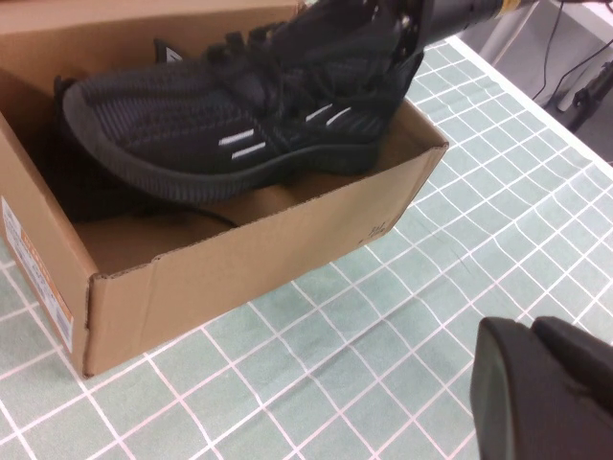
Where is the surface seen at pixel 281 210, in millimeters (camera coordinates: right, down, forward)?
(-20, -27, 543)

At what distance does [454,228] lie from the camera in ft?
1.96

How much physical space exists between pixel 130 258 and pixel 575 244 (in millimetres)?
470

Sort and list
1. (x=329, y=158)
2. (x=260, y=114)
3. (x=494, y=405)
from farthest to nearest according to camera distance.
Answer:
1. (x=329, y=158)
2. (x=260, y=114)
3. (x=494, y=405)

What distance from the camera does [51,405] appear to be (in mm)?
380

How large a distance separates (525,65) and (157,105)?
107.6cm

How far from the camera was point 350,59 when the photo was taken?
37.3cm

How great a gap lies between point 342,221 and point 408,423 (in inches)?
6.42

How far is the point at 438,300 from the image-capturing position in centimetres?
53.1

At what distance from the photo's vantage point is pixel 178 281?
357mm

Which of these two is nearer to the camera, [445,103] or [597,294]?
[597,294]

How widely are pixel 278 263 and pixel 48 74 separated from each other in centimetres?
22.8

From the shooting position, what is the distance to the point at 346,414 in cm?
43.5

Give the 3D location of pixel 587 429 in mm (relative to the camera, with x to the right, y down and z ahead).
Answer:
(34, 23, 70)

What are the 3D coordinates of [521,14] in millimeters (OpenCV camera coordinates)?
(441, -451, 1174)

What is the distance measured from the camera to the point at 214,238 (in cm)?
34.2

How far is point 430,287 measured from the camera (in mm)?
538

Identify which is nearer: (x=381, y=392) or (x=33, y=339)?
(x=33, y=339)

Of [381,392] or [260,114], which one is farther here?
[381,392]

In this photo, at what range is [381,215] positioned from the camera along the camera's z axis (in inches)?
19.91

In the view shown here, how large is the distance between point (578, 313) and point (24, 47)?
540 mm

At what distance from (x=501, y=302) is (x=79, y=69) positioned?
1.394ft

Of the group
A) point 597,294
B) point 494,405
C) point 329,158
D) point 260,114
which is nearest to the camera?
point 494,405
